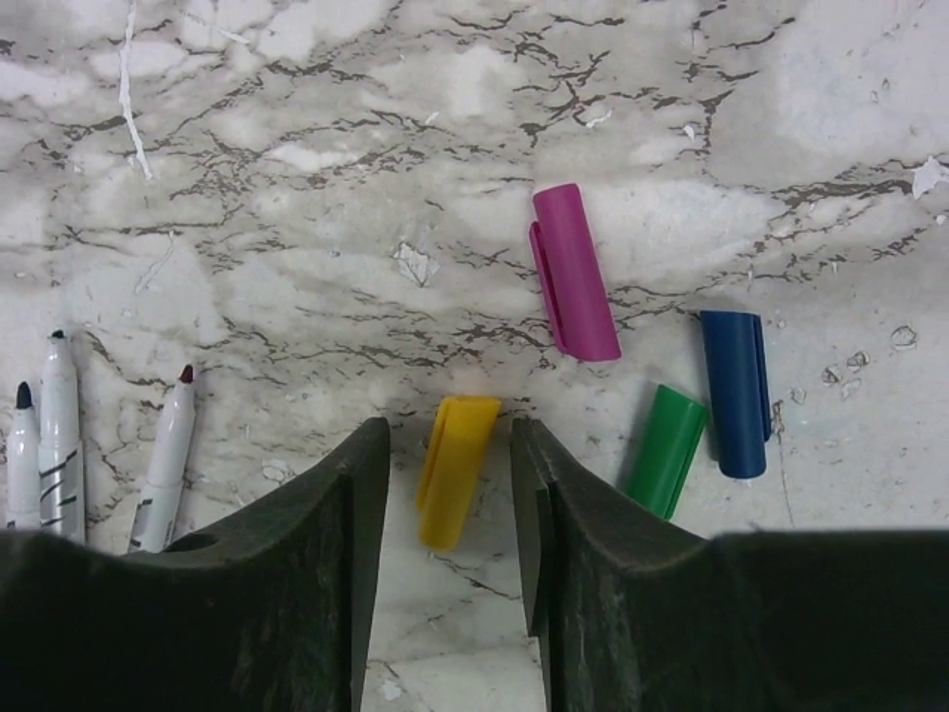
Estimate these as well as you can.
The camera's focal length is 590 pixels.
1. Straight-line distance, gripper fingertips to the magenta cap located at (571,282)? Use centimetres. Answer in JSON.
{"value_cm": 4.8}
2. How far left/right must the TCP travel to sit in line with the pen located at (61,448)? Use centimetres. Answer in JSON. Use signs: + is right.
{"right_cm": -10.6}
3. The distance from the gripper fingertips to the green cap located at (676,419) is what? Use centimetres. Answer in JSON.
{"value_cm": 5.5}
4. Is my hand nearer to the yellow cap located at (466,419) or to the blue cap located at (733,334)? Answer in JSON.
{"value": "yellow cap"}
